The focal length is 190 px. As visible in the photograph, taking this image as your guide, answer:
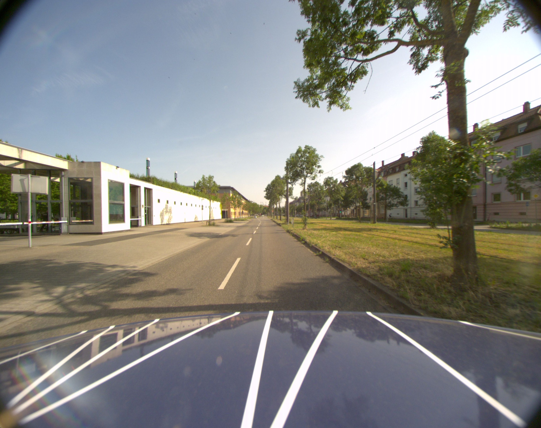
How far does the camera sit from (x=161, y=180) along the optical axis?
28321 mm

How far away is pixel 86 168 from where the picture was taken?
47.2 ft

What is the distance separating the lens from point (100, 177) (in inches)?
569

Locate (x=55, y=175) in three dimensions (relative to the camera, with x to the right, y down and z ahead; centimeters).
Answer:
(-1794, -337, 1576)

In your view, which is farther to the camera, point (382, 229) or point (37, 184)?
point (382, 229)

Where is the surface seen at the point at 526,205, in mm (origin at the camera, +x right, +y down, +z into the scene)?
(32449, -1287, 24172)

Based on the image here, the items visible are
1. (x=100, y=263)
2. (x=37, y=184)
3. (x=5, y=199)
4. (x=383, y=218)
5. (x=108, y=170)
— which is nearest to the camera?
(x=100, y=263)

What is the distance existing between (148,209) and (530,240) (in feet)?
108

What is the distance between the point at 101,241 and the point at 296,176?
13.7 m

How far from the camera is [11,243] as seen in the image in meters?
10.9

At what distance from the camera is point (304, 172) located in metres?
15.8

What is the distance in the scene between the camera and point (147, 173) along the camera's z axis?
2660cm

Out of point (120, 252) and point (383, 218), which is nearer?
point (120, 252)

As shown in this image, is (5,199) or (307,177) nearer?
(307,177)

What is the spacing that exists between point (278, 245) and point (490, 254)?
316 inches

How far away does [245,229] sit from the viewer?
2137cm

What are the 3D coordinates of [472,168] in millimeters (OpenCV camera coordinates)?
(3081, -727, 2921)

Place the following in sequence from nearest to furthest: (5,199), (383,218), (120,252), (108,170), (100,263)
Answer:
(100,263), (120,252), (108,170), (5,199), (383,218)

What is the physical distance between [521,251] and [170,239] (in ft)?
56.7

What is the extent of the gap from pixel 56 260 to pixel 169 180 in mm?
25725

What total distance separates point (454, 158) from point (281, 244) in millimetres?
8057

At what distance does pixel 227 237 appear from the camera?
15180mm

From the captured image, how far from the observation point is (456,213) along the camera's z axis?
293 centimetres
